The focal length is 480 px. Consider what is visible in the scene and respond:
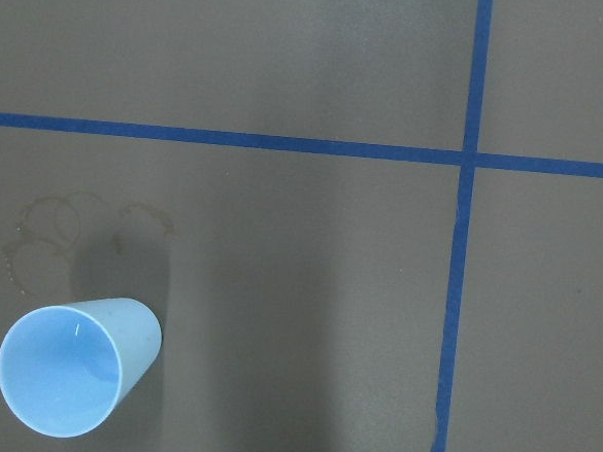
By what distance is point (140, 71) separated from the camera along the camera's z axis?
35.0 centimetres

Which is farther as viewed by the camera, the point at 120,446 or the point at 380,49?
the point at 120,446

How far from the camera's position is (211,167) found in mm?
347

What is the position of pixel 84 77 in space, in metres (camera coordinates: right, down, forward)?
(-0.161, -0.110, 0.354)

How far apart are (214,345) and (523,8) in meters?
0.322

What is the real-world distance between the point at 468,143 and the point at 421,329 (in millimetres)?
135

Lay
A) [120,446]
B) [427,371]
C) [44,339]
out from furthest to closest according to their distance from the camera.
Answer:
1. [120,446]
2. [427,371]
3. [44,339]

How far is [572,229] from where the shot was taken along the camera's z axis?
1.058ft

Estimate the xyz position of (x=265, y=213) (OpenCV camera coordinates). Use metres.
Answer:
(-0.026, -0.009, 0.345)

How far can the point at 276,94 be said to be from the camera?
0.340 meters

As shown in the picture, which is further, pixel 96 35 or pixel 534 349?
pixel 96 35

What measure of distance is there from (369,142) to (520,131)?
0.103 m

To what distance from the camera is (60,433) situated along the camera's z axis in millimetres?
281

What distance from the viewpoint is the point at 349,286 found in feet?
1.118

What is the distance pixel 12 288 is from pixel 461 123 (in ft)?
1.166

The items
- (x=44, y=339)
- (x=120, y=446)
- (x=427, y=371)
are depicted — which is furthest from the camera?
(x=120, y=446)

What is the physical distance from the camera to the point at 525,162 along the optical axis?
323 millimetres

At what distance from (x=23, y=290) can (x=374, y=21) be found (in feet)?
1.081

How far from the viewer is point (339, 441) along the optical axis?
0.347 m

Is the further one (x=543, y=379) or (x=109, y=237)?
(x=109, y=237)

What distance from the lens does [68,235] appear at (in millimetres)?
362

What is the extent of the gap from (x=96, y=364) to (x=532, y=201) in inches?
12.98

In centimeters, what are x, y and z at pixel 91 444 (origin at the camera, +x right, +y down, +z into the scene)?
(-16.0, 16.6, 36.8)
